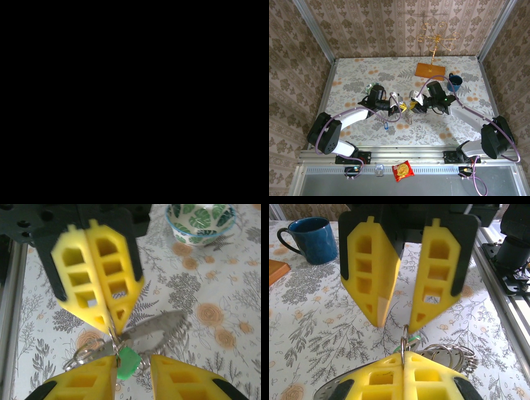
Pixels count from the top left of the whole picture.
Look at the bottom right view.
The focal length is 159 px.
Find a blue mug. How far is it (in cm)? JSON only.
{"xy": [312, 238], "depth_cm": 34.5}
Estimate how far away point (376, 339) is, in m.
0.259
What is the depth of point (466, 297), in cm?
32.1
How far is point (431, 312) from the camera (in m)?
0.090
